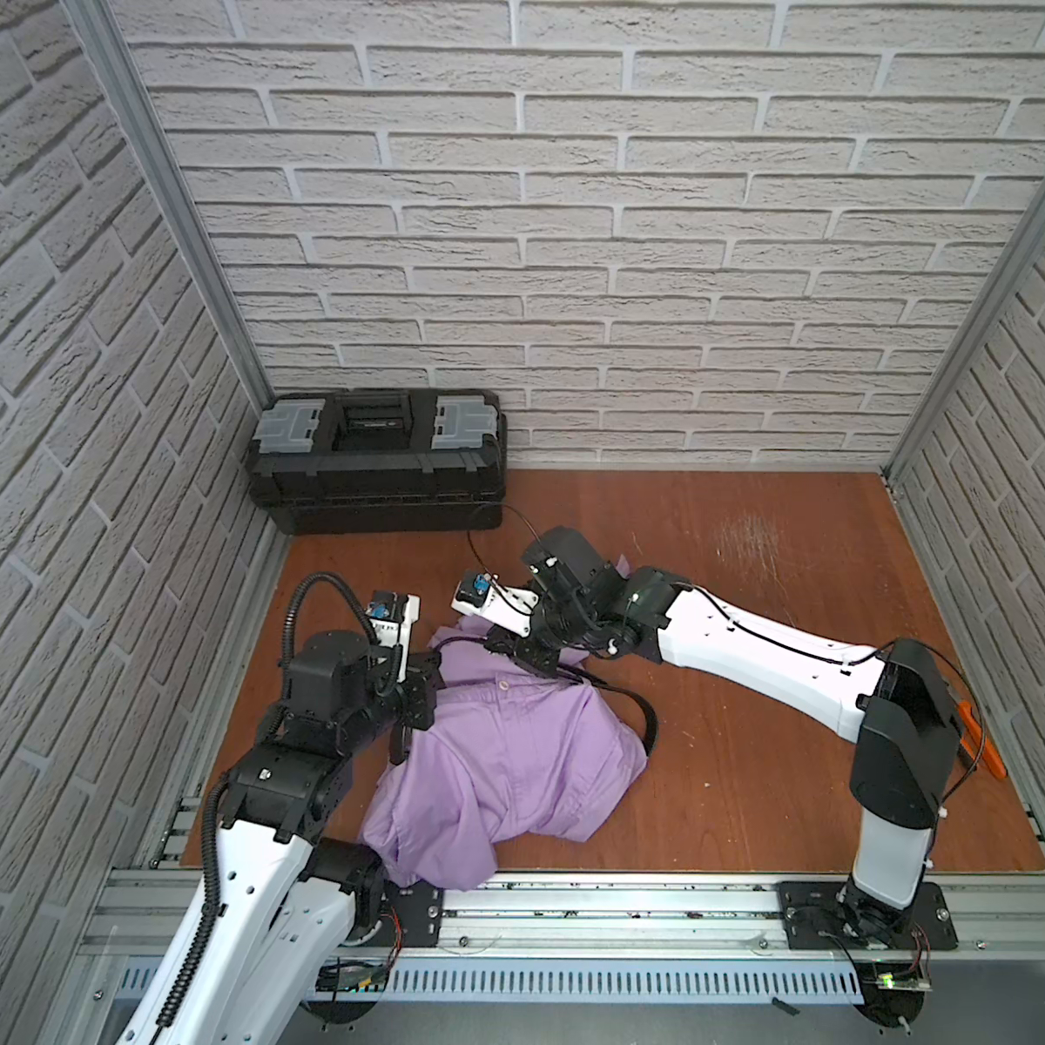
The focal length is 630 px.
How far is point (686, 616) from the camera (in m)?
0.566
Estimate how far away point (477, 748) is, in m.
0.759
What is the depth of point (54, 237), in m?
0.672
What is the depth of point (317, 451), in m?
1.008
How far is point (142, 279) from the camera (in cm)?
81.9
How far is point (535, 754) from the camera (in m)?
0.770
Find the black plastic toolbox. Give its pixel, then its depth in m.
(320, 461), 0.995 m
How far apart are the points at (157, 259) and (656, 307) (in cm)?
71.6
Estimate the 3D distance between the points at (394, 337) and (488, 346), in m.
0.156
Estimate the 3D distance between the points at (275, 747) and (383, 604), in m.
0.162
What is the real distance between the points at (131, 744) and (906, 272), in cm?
128.4
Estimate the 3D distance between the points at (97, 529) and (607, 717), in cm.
65.7
